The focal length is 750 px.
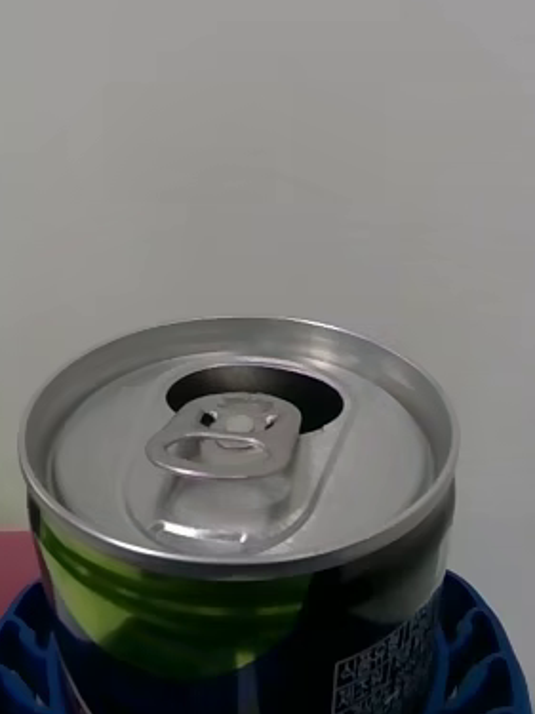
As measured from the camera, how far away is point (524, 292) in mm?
249

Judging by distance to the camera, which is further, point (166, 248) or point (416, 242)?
point (166, 248)

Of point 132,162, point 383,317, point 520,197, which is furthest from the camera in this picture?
point 132,162

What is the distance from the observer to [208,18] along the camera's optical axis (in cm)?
27.9

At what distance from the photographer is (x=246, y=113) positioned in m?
0.281

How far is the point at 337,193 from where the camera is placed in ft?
0.892

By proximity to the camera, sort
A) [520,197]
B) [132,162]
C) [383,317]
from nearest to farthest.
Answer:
1. [520,197]
2. [383,317]
3. [132,162]

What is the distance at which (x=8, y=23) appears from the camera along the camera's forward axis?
1.094ft

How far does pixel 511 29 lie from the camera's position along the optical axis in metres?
0.233

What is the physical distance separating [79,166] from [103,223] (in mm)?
29

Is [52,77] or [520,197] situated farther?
[52,77]

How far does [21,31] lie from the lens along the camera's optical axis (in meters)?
0.331

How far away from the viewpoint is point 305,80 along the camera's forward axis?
266 mm

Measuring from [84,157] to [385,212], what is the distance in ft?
0.476

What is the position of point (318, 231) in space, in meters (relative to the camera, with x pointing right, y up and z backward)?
(0.019, 0.047, -0.280)

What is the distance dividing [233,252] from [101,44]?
0.348ft

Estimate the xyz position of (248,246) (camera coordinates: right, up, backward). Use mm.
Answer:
(-8, 44, -298)

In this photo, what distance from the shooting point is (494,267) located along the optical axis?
0.251 metres

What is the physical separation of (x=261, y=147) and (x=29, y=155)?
130 millimetres

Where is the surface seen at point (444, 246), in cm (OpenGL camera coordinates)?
(6.1, 3.8, -25.8)

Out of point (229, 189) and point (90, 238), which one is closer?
point (229, 189)

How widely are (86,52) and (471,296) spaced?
0.192 m

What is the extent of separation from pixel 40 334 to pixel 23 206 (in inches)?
2.57
